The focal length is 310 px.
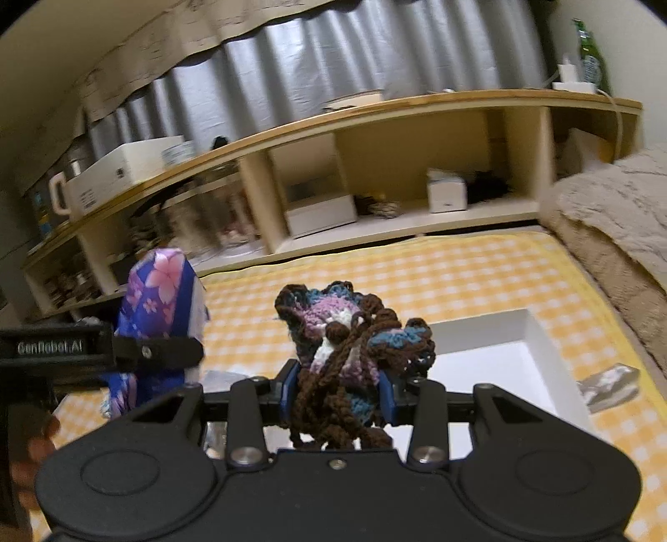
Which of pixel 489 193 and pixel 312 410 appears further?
pixel 489 193

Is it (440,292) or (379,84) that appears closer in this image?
(440,292)

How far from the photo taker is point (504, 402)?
0.08m

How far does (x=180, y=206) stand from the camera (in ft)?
2.59

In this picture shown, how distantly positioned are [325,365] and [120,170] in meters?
0.81

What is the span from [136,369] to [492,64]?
3.448 feet

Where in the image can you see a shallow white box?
[500, 359]

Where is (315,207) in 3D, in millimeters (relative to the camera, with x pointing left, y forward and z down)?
(63, 767, -206)

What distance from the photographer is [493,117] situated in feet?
2.36

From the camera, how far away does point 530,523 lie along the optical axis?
0.104 ft

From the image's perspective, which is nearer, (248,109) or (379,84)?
(379,84)

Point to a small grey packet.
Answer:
(611,386)

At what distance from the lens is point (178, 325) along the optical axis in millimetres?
166

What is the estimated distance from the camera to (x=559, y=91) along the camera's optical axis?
1.479 feet

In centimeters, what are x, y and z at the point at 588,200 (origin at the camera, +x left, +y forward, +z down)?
(-42.4, 38.7, -15.1)

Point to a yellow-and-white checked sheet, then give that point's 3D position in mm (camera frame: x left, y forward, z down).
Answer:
[459,271], at (-215, 532, -32)

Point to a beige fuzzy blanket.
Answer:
(617, 217)

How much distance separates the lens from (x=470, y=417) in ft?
0.28

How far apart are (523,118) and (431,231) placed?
0.40m

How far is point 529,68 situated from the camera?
2.142 ft

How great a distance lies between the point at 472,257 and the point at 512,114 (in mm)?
474
